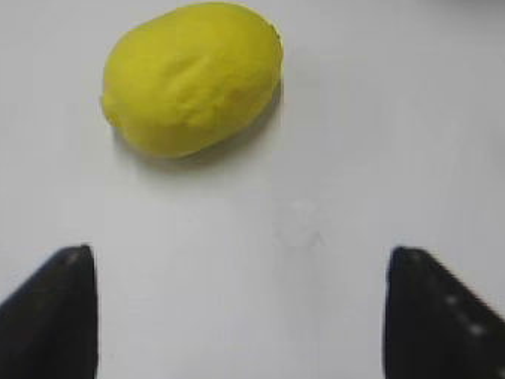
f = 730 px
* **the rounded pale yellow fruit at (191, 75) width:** 3.3 inches.
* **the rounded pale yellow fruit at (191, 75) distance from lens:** 12.0 inches.
